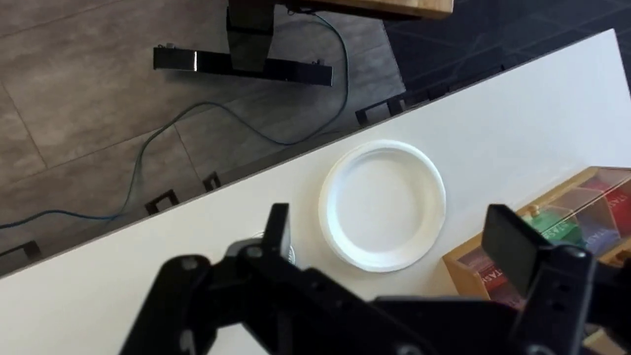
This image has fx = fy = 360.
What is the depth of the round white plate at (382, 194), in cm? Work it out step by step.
Real span ~ 22.1 cm
Edge pixels: (356, 265), (408, 144)
Span in pixels = sqrt((408 - 356)**2 + (265 - 144)**2) = 132 px
Distance = focal length * real span / span in pixels = 360 * 22.1 / 132 = 60.3 cm
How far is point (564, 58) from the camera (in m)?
0.681
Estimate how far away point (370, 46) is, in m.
1.520
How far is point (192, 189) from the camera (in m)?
1.437
